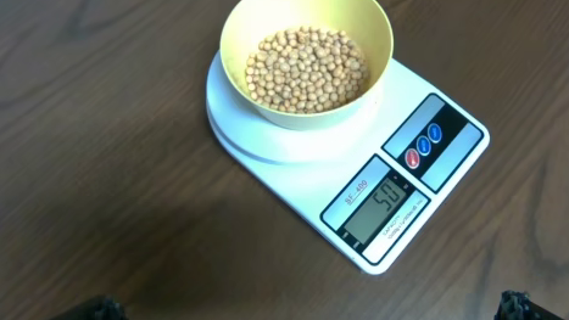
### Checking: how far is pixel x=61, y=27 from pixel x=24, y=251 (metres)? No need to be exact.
0.23 metres

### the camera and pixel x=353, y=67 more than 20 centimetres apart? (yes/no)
yes

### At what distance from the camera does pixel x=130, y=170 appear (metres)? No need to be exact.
0.34 metres

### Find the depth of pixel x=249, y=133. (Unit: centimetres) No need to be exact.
30 centimetres

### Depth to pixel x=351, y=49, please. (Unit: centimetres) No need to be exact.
31 centimetres

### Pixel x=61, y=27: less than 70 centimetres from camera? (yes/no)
yes

